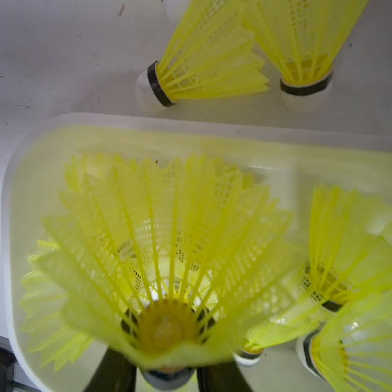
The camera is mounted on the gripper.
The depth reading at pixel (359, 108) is 0.16 meters.
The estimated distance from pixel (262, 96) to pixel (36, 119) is 0.17 meters.
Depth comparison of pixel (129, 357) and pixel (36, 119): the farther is pixel (36, 119).
